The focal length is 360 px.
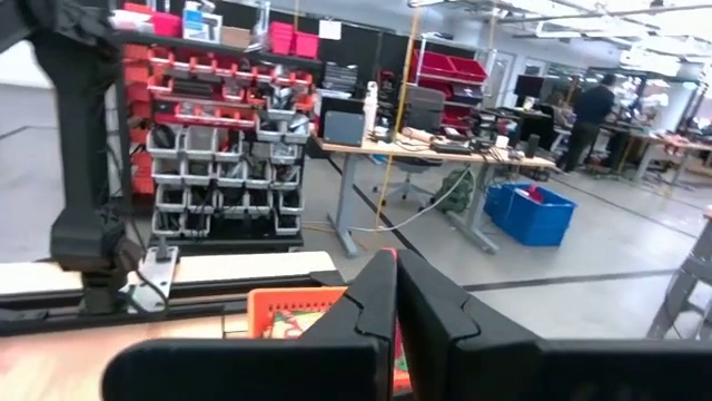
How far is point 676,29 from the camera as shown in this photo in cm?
448.3

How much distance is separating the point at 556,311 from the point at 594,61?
4.189m

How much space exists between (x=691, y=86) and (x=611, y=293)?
13.157ft

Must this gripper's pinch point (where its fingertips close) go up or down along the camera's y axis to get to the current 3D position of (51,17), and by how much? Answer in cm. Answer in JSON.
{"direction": "up", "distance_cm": 20.7}

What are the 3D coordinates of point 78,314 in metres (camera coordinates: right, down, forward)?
(-0.391, 0.156, 0.502)

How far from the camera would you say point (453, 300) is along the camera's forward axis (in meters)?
0.071

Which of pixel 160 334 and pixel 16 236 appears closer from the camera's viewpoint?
pixel 160 334

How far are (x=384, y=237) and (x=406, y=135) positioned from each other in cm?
77.6

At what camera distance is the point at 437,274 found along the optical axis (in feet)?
0.279

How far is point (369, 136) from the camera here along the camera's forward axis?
2.347m

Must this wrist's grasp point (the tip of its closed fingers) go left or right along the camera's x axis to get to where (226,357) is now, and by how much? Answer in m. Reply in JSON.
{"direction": "left", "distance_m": 0.023}

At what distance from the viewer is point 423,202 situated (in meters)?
3.425

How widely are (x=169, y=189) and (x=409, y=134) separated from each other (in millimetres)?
1611

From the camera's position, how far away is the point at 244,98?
197.4cm

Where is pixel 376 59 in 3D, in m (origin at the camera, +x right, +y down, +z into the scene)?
(0.256, -1.876, 4.705)

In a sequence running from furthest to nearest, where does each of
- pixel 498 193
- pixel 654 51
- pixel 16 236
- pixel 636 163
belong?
pixel 636 163
pixel 654 51
pixel 498 193
pixel 16 236

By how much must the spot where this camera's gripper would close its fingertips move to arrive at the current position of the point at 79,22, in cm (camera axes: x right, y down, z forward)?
(-31.1, -21.4, 27.9)

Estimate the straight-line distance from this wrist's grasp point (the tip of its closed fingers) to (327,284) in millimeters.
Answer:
569

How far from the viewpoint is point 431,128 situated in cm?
330.8

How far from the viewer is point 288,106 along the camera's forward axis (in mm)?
2027

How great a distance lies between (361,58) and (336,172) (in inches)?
65.26

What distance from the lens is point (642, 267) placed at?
286.0 cm

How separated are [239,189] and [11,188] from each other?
1775mm

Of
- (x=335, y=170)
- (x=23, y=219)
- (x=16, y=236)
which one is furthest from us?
(x=335, y=170)

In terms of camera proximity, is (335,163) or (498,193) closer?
(498,193)

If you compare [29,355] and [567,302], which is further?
[567,302]

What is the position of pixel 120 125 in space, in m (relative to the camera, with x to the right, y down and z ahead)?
(-1.418, -0.468, 2.148)
